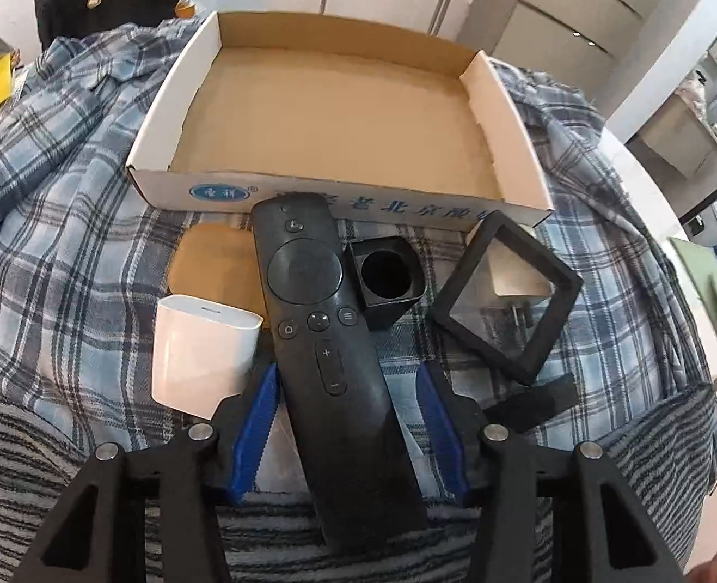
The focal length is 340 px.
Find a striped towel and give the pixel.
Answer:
(294,568)

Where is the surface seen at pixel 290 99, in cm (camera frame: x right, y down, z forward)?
(-4.9, -14.2, 21.5)

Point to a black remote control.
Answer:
[330,350]

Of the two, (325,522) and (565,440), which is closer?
(325,522)

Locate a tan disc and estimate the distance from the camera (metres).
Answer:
[215,262], 0.147 metres

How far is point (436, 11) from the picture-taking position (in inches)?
39.85

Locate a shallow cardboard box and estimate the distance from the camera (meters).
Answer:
[327, 132], 0.210 meters

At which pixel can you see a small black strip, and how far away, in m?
(534,404), 0.138 m

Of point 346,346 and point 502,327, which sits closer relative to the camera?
point 346,346

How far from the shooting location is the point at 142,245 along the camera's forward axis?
15.2 centimetres

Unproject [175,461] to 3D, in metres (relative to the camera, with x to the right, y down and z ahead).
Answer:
(-0.043, 0.041, 0.064)

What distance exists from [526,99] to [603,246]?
0.154 m

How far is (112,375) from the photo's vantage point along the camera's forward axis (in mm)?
129

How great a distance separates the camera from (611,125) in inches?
47.01

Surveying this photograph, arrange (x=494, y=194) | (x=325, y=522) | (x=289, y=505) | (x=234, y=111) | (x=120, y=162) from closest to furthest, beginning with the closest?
1. (x=325, y=522)
2. (x=289, y=505)
3. (x=120, y=162)
4. (x=234, y=111)
5. (x=494, y=194)

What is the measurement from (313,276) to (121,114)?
7.52 inches

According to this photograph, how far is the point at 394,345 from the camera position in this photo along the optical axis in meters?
0.167

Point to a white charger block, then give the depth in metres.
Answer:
(204, 355), 0.116 metres

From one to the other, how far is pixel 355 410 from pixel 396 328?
0.067m

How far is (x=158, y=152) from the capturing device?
0.154 metres

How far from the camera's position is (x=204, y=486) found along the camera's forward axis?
0.061 meters

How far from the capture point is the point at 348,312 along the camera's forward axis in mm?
130

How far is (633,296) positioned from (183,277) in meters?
0.342
